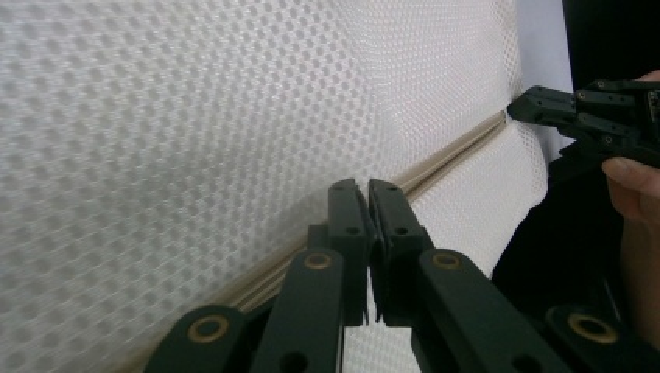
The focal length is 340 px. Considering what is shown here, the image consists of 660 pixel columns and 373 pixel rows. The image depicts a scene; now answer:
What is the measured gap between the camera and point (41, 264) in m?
0.079

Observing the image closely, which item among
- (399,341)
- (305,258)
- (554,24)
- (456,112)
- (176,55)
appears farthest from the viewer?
(554,24)

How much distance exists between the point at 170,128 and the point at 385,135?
0.322 feet

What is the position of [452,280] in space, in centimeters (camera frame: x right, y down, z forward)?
(2.4, 1.8, 6.5)

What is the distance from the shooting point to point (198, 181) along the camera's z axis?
10.5cm

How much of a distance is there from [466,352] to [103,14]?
0.113m

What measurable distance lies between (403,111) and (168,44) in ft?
0.380

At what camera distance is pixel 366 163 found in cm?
15.1

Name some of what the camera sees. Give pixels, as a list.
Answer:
- band [458, 146]

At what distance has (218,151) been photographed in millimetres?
109

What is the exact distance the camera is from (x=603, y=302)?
0.339 m

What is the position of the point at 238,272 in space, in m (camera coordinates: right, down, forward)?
(-0.025, 0.024, 0.092)

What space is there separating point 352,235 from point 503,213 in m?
0.202

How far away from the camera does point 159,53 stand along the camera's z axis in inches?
3.85

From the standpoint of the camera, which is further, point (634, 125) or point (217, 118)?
point (634, 125)

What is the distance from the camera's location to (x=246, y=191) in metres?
0.115

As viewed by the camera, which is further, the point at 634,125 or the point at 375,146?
the point at 634,125

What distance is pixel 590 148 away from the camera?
0.820 ft
